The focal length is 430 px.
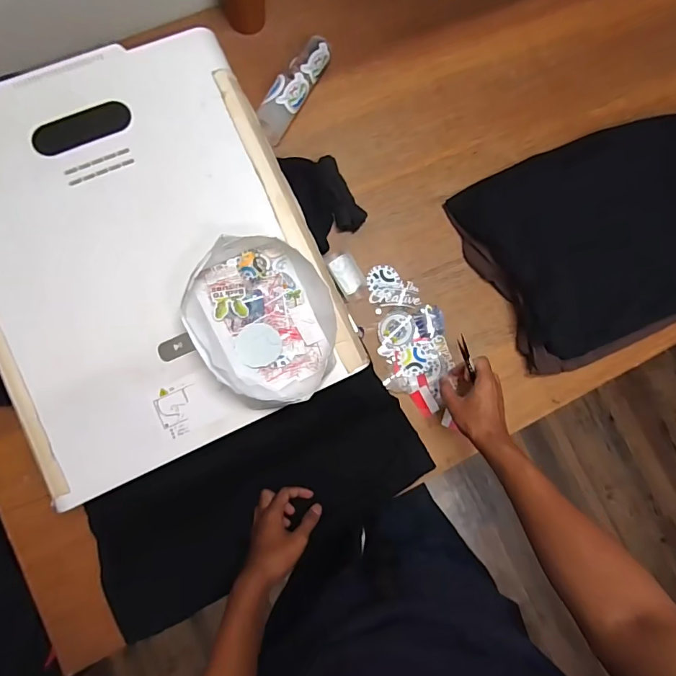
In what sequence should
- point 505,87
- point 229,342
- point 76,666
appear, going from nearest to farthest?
point 229,342, point 76,666, point 505,87

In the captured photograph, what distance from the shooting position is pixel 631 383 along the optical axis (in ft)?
5.15

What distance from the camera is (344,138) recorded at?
0.76 meters

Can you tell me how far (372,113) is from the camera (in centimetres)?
76.6

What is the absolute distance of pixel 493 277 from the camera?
0.72 meters

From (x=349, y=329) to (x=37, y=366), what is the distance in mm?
379

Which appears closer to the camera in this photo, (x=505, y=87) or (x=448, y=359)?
(x=448, y=359)

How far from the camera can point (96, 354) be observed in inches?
21.19

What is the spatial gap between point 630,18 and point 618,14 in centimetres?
2.3

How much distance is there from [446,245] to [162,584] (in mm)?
668

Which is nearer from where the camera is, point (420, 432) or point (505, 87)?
point (420, 432)

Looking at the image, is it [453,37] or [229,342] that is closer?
[229,342]

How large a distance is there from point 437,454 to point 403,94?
631 millimetres

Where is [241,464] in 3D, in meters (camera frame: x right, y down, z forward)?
(-0.145, 0.190, 0.654)

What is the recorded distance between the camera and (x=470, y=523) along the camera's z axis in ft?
4.79

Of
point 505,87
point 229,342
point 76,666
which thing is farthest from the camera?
point 505,87

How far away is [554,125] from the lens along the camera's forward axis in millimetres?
785

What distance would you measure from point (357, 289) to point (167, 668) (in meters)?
1.34

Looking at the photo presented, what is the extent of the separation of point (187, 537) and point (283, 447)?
0.18 m

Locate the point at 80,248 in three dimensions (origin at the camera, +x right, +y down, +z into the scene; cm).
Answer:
(-32.0, -11.1, 54.0)

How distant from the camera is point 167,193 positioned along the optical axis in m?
0.55

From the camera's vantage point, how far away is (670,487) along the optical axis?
1.55 metres

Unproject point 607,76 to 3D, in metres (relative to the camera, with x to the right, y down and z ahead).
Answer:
(0.513, -0.499, 0.828)
